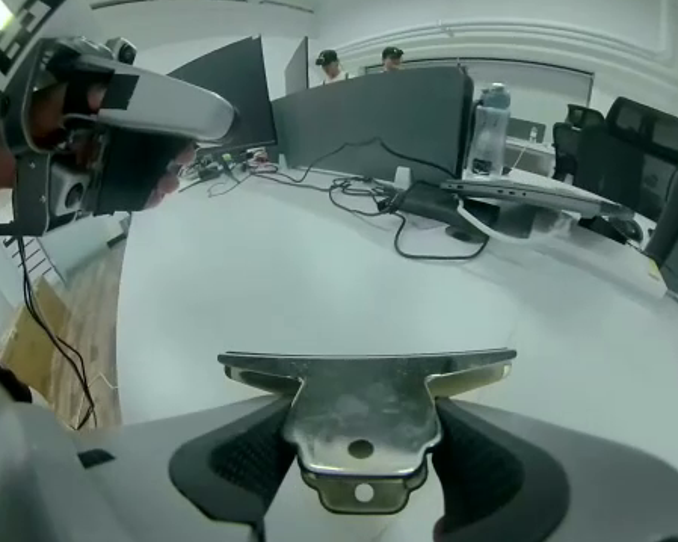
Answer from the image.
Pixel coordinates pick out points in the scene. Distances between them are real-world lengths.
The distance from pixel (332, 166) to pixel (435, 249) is nineteen inches.
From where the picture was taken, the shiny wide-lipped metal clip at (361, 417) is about three inches away.
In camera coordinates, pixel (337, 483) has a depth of two inches.
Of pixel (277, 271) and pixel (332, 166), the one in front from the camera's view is pixel (277, 271).
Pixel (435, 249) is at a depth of twelve inches.
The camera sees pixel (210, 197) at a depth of twenty-seven inches.
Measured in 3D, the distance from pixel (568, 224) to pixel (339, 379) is fifteen inches.
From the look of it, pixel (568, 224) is nine inches from the camera.
